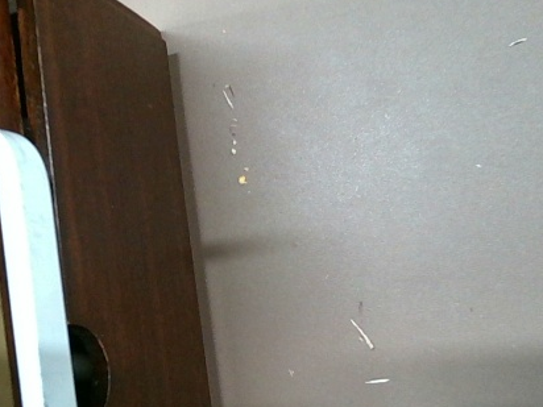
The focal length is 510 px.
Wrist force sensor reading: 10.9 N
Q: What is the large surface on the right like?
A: Plain grey with small marks
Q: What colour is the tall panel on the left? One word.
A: Brown
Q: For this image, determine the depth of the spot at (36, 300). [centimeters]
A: about 12.2 cm
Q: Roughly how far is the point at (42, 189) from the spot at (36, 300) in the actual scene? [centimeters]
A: about 3.0 cm
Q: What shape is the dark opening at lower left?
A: The dark opening has a rounded shape.
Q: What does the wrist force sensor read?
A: The wrist force sensor reads 10.9 N.
